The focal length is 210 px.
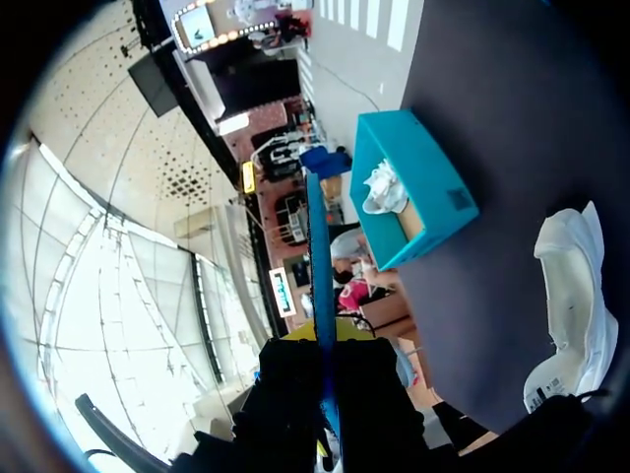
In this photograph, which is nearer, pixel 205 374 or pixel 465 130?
pixel 465 130

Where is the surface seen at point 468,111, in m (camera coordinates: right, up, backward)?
(0.243, 0.228, -0.246)

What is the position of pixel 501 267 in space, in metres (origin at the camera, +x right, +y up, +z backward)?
(0.325, -0.047, -0.288)

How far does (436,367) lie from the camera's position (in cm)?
66.1

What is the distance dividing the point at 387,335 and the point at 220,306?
519.9cm

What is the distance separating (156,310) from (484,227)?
5613 mm

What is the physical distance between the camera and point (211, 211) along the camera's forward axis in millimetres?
5883

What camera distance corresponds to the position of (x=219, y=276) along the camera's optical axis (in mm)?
5786

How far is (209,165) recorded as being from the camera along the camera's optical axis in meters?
5.59

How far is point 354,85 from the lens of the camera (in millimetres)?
2113

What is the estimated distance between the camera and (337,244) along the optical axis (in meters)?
1.90

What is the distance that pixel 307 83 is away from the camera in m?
4.18

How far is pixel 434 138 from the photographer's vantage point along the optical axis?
36.9 cm

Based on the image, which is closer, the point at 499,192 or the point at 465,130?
the point at 499,192

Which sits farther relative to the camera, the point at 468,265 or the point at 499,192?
the point at 468,265

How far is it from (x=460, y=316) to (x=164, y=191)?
6.64m

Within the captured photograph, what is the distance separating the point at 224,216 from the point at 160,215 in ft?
7.16
